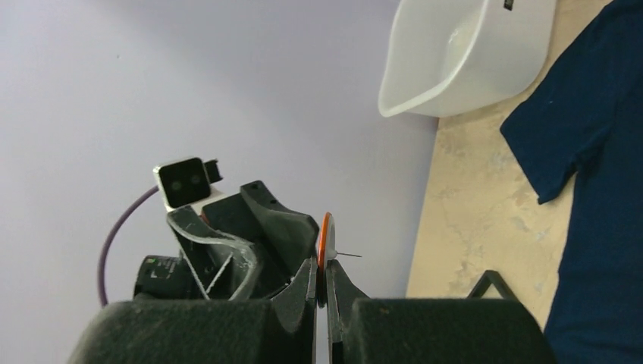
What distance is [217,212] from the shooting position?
29.8cm

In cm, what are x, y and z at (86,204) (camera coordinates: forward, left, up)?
(64.9, 48.0, -3.7)

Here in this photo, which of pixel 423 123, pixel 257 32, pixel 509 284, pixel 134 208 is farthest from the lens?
pixel 423 123

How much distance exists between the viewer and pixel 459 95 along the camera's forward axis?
0.53 m

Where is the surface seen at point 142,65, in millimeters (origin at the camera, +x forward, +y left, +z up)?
(657, 373, 243)

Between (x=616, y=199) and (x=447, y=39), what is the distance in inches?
20.89

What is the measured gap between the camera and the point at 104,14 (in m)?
0.64

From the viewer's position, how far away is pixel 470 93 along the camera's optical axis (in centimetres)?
53.1

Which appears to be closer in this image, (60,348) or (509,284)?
(509,284)

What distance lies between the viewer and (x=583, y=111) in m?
0.42

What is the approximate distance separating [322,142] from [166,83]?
34.6 cm

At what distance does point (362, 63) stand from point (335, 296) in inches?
28.85

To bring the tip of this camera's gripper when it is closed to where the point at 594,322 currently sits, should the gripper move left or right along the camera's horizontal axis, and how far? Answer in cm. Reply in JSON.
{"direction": "right", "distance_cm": 30.0}

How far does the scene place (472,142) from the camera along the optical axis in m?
0.64

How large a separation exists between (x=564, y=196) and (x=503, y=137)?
0.517ft

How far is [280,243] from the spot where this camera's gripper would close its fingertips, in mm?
131

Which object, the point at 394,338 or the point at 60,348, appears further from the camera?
the point at 60,348

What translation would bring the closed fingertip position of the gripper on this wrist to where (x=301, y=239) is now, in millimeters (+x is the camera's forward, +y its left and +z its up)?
(92, 16, -2)

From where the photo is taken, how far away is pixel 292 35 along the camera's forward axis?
718 mm

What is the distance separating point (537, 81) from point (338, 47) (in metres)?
0.41

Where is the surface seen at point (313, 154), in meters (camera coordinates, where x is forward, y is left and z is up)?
(0.742, 0.031, 0.071)

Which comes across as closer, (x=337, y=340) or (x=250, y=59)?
(x=337, y=340)

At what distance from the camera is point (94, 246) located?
25.96 inches

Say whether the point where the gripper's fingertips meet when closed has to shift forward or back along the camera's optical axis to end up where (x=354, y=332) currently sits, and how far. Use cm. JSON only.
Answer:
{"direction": "back", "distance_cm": 10.7}

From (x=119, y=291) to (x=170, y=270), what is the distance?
0.44 meters

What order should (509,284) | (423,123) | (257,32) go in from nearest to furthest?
(509,284)
(257,32)
(423,123)

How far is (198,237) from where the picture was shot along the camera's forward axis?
0.25 m
